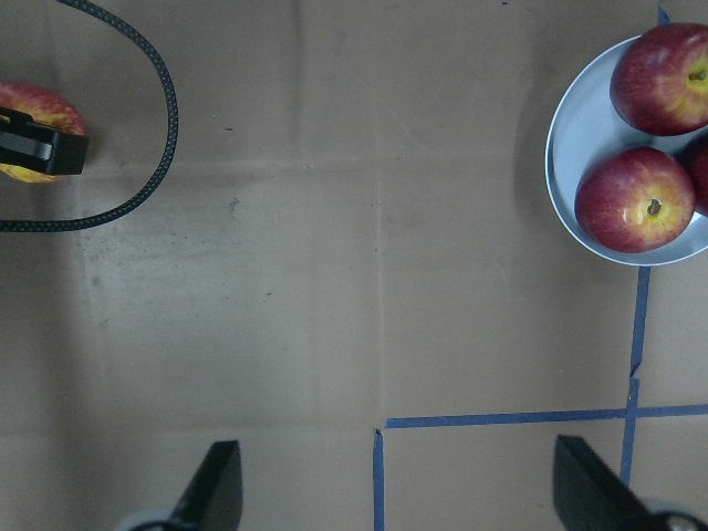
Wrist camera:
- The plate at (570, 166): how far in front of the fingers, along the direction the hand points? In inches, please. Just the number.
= 10.9
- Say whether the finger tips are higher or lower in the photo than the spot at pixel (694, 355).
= Lower
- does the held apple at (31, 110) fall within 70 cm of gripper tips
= Yes
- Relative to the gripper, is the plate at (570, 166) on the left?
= No
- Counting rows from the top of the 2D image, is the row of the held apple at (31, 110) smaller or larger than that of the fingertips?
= Smaller
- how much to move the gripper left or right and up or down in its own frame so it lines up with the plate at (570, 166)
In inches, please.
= right: 6.4, up: 4.4
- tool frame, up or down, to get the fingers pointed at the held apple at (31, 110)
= up
